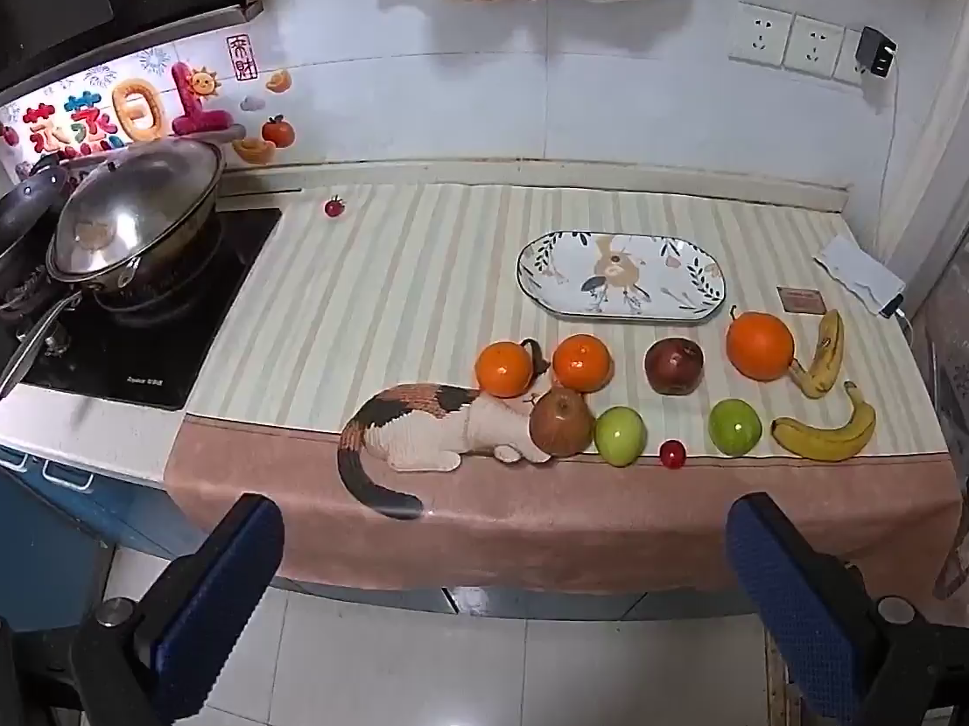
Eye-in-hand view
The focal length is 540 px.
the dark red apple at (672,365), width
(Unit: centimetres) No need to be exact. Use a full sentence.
For the dark red apple at (672,365), the width is 7 centimetres.
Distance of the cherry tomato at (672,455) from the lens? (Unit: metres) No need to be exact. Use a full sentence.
The camera sees the cherry tomato at (672,455) at a depth of 0.52 metres.
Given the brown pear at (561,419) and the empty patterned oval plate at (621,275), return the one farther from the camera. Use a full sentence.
Measured from the camera, the farther of the brown pear at (561,419) and the empty patterned oval plate at (621,275) is the empty patterned oval plate.
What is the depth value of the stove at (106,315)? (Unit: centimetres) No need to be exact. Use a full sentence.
The camera sees the stove at (106,315) at a depth of 69 centimetres.
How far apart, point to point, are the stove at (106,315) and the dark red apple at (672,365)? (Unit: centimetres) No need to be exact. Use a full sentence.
The distance separating the stove at (106,315) and the dark red apple at (672,365) is roughly 83 centimetres.
